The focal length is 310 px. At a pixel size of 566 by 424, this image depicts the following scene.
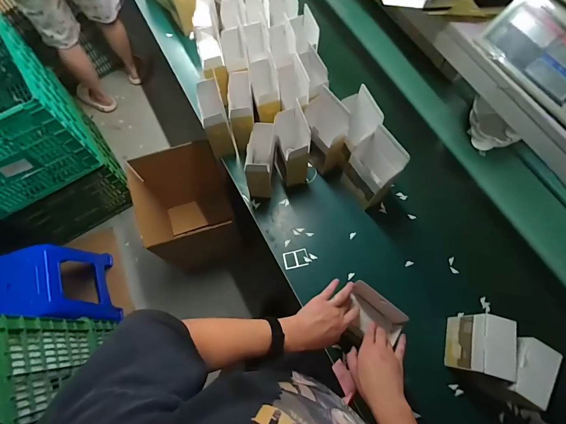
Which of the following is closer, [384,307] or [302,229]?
[384,307]

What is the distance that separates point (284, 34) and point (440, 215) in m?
0.698

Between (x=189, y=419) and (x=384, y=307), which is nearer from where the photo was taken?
(x=189, y=419)

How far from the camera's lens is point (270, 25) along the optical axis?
95.5 centimetres

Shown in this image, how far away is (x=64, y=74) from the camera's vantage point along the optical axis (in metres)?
1.741

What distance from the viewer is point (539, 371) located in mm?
630

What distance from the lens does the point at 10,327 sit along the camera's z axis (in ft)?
2.542

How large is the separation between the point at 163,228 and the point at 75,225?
0.408 meters

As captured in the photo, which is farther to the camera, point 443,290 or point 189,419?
point 443,290

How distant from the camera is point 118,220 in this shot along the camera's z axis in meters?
1.615

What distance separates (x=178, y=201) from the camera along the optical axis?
158.4 centimetres

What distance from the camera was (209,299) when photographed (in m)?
1.505

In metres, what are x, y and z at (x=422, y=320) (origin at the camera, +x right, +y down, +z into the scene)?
(0.366, 0.285, 0.828)

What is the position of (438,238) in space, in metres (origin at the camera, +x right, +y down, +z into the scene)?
(0.438, 0.075, 0.886)

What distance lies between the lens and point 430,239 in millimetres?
890

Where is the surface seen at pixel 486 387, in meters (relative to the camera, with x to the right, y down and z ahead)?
(0.485, 0.419, 0.750)

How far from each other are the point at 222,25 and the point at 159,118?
4.023 ft

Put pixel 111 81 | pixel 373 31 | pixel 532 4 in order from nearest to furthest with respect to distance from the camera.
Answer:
pixel 532 4, pixel 373 31, pixel 111 81

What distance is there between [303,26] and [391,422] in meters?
1.005

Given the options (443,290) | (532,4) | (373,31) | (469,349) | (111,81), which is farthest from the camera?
(111,81)

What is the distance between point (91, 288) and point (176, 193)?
0.560m

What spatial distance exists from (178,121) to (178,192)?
72.0 centimetres

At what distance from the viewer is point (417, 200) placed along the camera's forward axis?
0.917 meters
